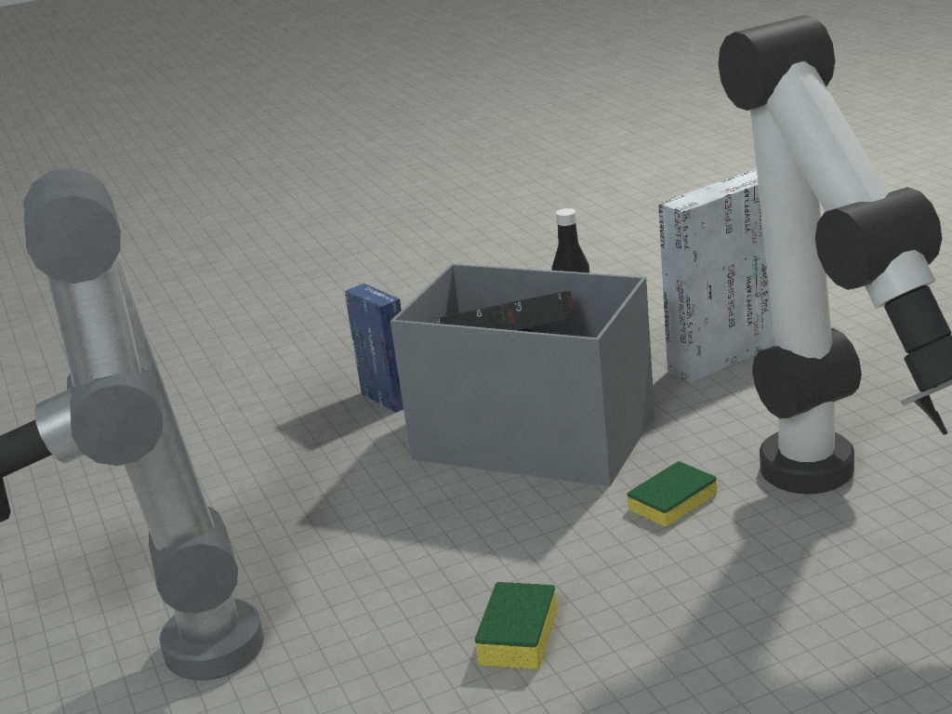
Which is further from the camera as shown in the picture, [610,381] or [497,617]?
[610,381]

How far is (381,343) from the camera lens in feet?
6.75

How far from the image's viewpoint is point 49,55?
4666 millimetres

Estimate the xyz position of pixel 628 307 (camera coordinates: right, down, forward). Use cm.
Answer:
(20.6, -6.7, 185.1)

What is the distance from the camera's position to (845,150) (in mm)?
1545

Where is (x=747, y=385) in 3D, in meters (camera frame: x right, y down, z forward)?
(0.406, 0.042, 2.056)

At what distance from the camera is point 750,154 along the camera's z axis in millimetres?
2978

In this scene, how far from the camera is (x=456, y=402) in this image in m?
1.89

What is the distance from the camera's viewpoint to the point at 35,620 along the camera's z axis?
5.630 ft

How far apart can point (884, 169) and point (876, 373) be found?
895 millimetres

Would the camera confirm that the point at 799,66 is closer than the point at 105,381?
No

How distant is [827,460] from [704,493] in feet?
0.54

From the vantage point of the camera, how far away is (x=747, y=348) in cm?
212.6

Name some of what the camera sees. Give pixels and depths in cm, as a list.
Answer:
- box (518, 313): 190.6 cm

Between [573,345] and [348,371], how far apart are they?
584mm

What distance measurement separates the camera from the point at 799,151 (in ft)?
5.17

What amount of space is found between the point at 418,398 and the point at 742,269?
0.54 meters

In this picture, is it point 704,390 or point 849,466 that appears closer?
point 849,466
